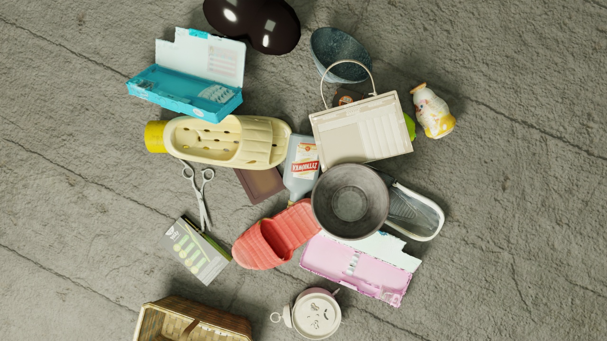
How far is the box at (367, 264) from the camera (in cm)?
91.2
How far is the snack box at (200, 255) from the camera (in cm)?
97.2
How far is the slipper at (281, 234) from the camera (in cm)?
90.1
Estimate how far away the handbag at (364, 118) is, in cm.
80.9
